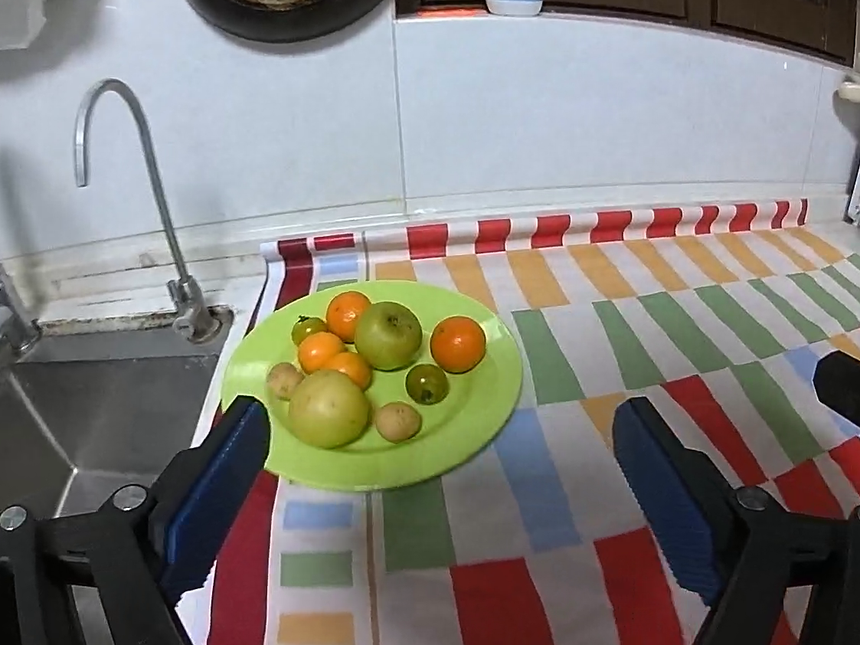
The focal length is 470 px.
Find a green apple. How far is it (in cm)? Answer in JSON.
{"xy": [389, 332], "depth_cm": 33.0}
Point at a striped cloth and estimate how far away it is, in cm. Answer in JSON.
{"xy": [504, 601], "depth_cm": 19.8}
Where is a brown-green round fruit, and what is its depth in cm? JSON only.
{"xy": [427, 387], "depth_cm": 31.0}
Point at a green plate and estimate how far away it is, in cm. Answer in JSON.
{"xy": [482, 397], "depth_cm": 31.2}
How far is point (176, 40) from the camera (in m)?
0.37
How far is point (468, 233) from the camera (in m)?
0.49
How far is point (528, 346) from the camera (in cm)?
37.4
